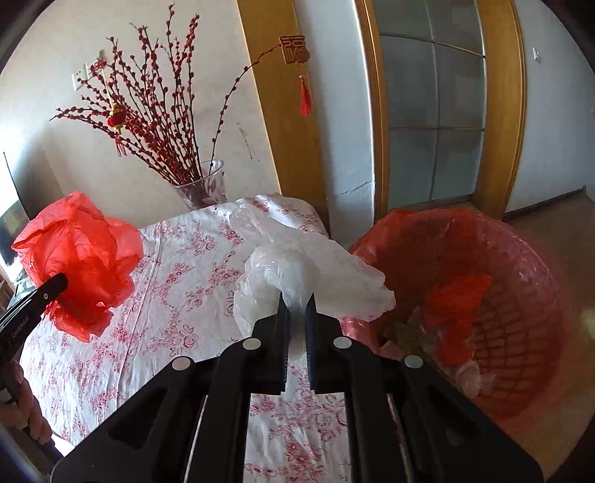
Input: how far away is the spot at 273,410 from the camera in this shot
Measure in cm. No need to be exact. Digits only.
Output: 15
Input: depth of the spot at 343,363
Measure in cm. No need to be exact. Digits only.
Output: 7
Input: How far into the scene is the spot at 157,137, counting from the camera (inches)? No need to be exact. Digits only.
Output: 14
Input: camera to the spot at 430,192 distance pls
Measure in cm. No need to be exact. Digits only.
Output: 127
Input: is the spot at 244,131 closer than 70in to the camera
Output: yes
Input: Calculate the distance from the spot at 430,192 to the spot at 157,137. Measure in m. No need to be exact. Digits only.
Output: 1.46
